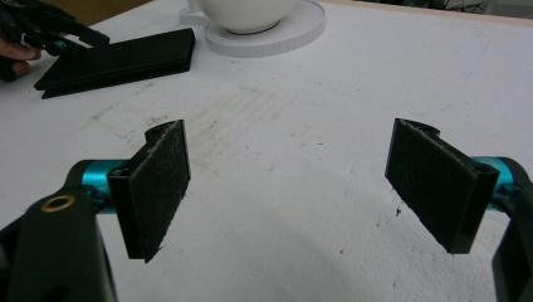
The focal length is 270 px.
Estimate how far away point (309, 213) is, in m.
0.17
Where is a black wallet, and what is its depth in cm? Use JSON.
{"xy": [145, 58], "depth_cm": 33.1}
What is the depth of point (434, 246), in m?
0.15
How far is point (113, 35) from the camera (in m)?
0.46
